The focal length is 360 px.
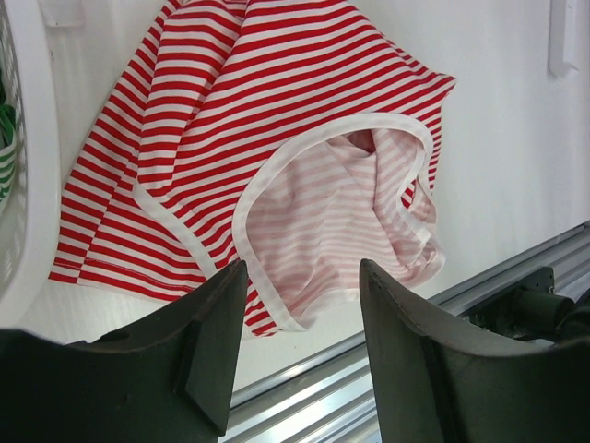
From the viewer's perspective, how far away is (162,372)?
0.207ft

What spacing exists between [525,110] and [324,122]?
0.390m

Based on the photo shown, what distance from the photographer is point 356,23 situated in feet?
0.911

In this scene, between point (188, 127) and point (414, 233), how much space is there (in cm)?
19.6

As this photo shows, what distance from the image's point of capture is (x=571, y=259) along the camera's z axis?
0.605 meters

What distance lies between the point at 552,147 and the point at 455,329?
1.982 ft

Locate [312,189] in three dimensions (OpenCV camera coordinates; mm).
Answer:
(9, -23, 261)

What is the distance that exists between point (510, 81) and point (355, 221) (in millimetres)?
353

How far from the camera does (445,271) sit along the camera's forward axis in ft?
1.435

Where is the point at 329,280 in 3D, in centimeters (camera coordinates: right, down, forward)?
(2.5, 4.9, 30.6)

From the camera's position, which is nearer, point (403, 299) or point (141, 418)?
point (141, 418)

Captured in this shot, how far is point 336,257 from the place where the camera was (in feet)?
1.003

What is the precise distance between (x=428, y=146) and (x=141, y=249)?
0.809 feet

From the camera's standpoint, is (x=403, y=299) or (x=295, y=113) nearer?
(x=403, y=299)

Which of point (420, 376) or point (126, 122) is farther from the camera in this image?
point (126, 122)

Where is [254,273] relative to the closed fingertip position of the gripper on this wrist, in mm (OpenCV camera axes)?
(-33, 18, 110)

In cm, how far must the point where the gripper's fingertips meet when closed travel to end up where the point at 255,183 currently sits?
12.1

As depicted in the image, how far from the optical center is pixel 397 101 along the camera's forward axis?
285 millimetres

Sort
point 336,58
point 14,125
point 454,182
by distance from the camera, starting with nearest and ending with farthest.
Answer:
point 14,125 < point 336,58 < point 454,182

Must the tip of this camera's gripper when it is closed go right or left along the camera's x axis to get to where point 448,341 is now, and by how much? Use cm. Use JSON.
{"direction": "right", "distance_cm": 2.7}

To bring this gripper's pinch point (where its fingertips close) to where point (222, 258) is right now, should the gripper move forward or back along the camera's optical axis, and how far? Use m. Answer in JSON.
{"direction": "forward", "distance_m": 0.110}

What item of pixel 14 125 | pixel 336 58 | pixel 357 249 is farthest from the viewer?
pixel 357 249

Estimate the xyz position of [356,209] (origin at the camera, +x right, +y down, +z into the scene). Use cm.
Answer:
(4.4, -1.0, 28.3)

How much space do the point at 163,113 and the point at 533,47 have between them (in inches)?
20.78

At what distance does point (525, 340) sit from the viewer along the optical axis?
489mm

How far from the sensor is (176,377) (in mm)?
70

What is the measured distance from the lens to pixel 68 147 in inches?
9.09
